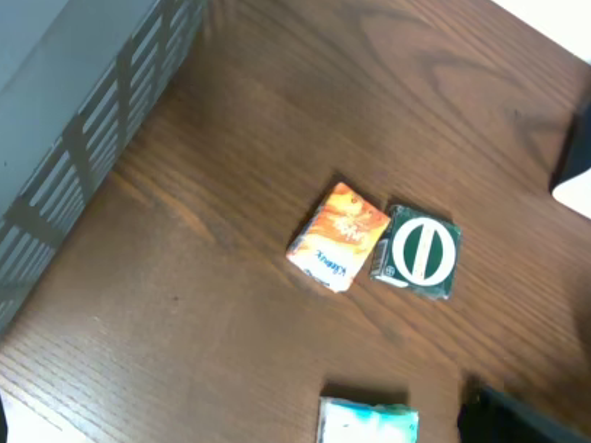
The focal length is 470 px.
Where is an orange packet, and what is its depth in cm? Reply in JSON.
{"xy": [333, 246], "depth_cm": 36.9}
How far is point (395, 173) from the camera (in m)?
0.421
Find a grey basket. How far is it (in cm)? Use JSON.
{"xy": [66, 106], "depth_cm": 17.8}
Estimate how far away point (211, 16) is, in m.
0.411
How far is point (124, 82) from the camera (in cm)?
22.1
